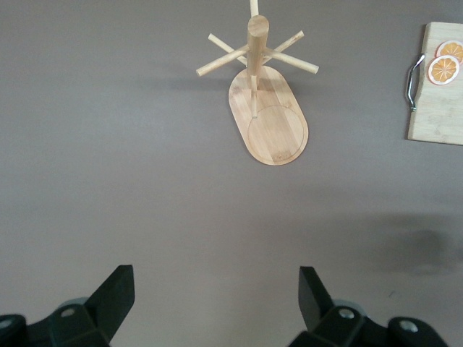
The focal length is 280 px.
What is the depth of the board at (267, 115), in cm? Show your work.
Physical size ≈ 13.4 cm
Opposite edges: (238, 128), (297, 102)
Size in pixels = √((297 − 238)² + (128 − 102)²) = 64 px
Depth = focal length × physical size / size in pixels = 280 × 13.4 / 64 = 58.6 cm
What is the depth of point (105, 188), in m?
0.635
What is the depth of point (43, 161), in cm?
63.4
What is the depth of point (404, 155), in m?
0.605
